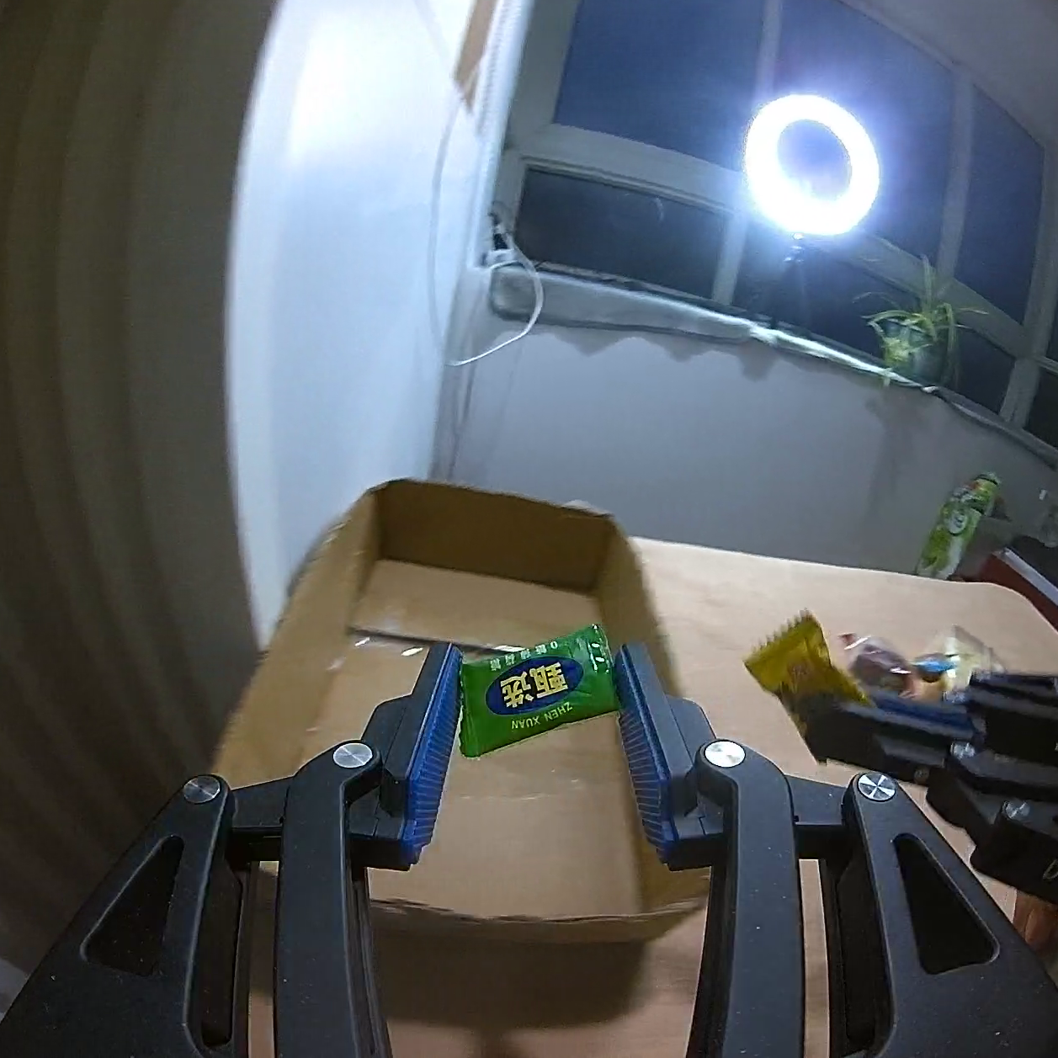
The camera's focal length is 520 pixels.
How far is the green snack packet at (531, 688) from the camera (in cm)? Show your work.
Real size ~ 2.0 cm
Edge pixels: (520, 650), (544, 733)
Size in pixels = sqrt((544 - 520)**2 + (733 - 650)**2) = 86 px
Depth = focal length * real size / size in pixels = 520 * 2.0 / 86 = 12.1 cm
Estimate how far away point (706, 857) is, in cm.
6.4
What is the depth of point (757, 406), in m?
0.82
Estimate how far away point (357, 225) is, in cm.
23.7
